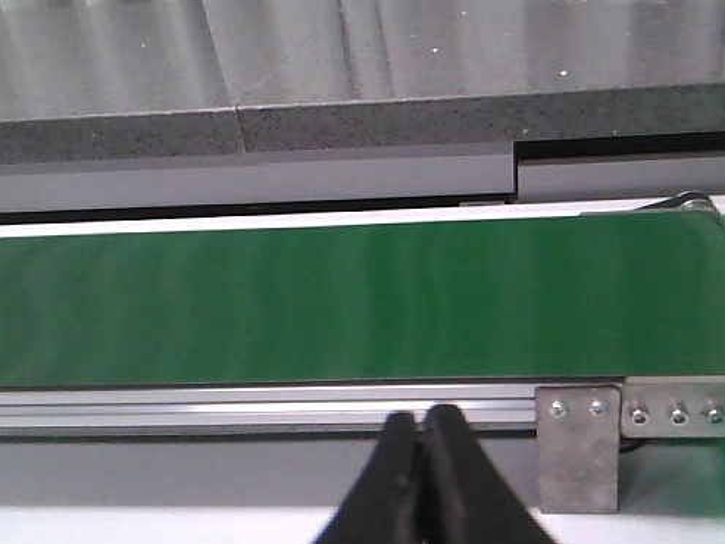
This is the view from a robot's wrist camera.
fingers to the aluminium rail forward along the gripper's pointing direction: 18 centimeters.
the metal bracket distance from fingertips: 21 centimeters.
fingertip-to-aluminium rail lateral offset: Left 8 centimeters.
